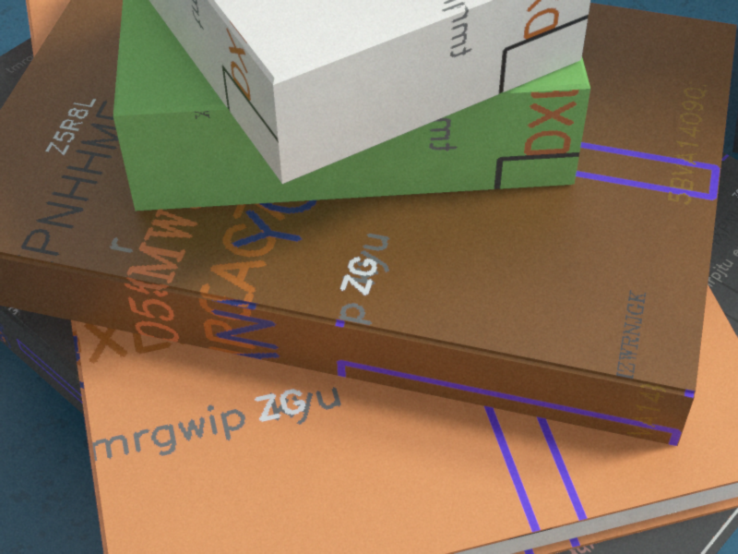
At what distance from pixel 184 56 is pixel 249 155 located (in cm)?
2.6

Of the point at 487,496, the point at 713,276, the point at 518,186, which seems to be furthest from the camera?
the point at 713,276

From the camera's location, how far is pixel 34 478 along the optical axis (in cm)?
31.0

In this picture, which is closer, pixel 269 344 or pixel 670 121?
pixel 269 344

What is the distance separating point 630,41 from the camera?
0.33 metres

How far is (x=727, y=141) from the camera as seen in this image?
1.250 feet

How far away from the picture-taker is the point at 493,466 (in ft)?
0.89

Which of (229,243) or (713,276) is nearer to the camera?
(229,243)

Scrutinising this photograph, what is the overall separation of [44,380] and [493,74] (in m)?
0.15

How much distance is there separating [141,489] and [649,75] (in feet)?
0.53

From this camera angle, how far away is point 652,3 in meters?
0.42

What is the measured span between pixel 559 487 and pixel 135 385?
0.10m

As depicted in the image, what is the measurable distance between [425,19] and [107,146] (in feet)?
0.33

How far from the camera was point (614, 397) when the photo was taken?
10.41 inches

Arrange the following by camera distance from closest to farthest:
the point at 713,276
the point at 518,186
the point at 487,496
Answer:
the point at 487,496 → the point at 518,186 → the point at 713,276

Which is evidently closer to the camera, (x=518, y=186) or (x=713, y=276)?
(x=518, y=186)

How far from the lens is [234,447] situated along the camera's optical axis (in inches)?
10.76

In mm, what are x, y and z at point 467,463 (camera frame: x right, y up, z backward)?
(21, -40, -270)

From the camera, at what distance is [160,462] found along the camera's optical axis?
0.890ft

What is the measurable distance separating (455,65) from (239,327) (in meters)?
0.08

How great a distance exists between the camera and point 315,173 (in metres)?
0.28

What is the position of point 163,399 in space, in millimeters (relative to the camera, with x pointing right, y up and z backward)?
(-46, -28, -282)

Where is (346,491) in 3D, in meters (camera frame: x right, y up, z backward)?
(-0.005, -0.046, -0.266)
